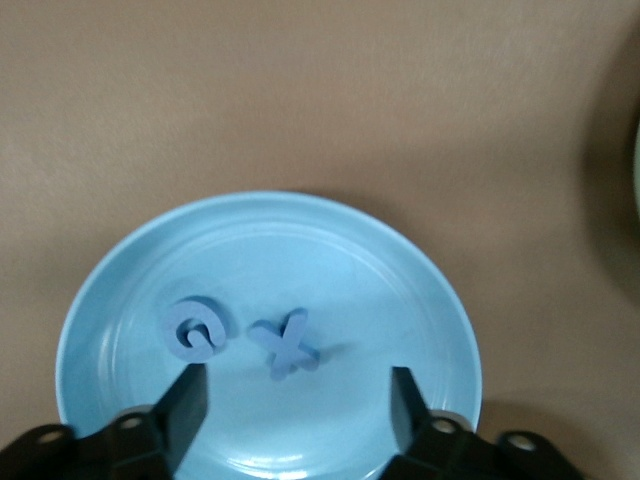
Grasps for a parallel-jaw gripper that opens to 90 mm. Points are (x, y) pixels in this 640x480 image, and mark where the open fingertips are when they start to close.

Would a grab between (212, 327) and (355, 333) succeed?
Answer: No

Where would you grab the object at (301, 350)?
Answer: [[240, 356], [334, 330]]

